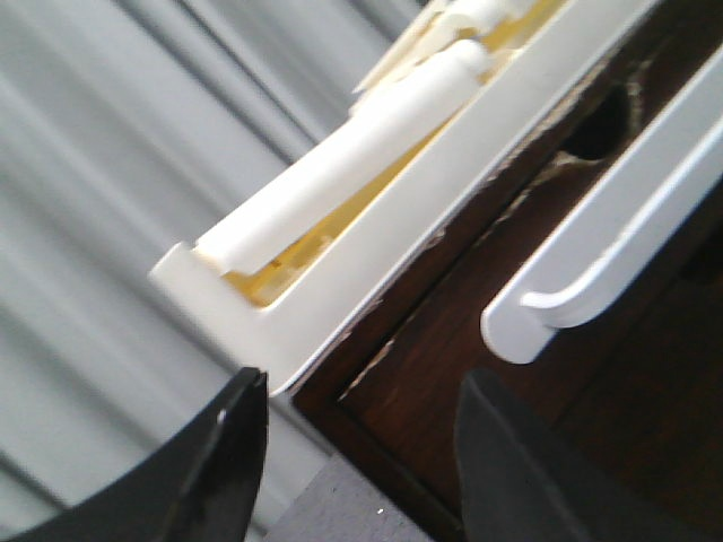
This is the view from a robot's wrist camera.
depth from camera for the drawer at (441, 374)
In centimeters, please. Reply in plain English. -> Measured from the camera, the drawer at (441, 374) is 22.2 centimeters away.
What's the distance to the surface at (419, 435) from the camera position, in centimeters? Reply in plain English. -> Seen from the camera, the surface at (419, 435) lies at a depth of 22.0 centimeters.
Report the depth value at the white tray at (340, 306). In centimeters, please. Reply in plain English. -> From the lens, the white tray at (340, 306) is about 22.1 centimeters away.
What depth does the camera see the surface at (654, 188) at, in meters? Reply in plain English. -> The surface at (654, 188) has a depth from the camera of 0.226 meters.
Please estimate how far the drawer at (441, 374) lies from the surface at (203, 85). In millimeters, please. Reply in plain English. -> The drawer at (441, 374) and the surface at (203, 85) are 599 millimeters apart.
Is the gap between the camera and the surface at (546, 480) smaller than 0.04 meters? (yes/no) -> No
